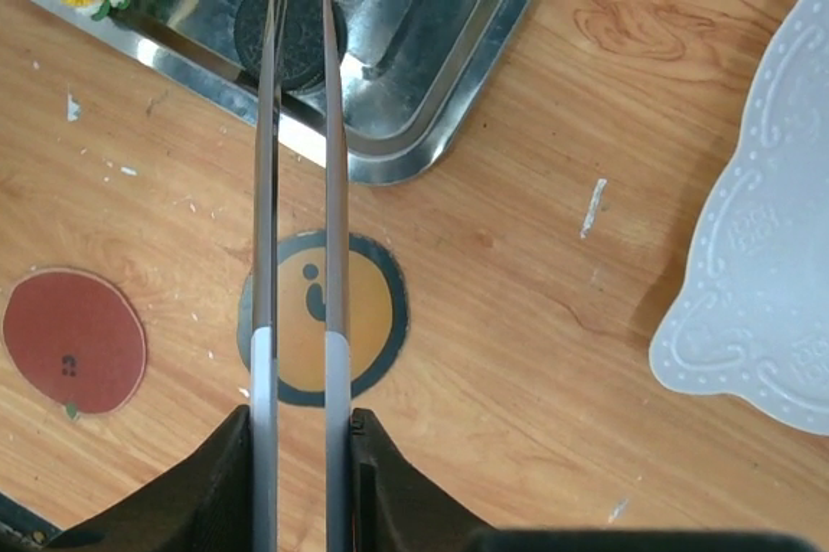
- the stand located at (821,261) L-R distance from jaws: right 20.6 cm
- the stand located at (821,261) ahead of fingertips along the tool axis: 10.7 cm
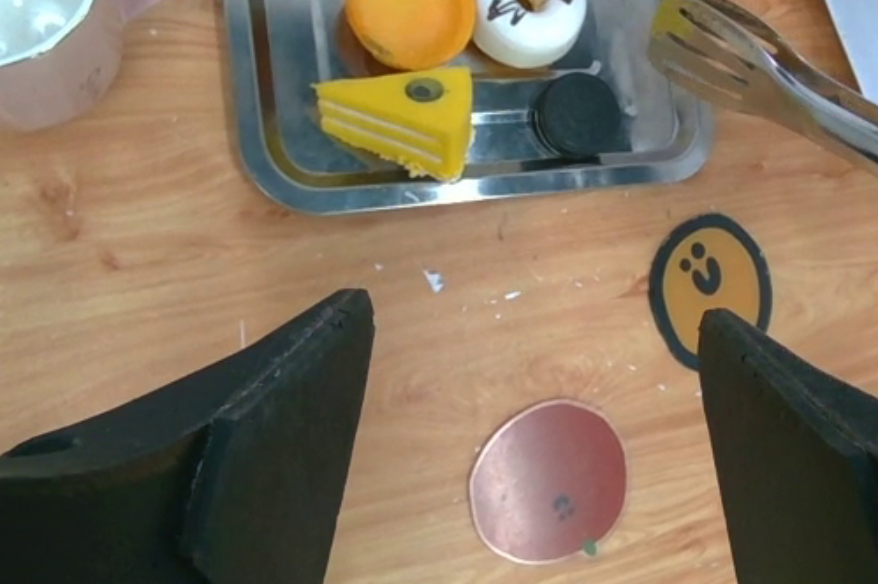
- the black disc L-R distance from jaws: right 1.9 cm
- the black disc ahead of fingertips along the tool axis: 22.4 cm
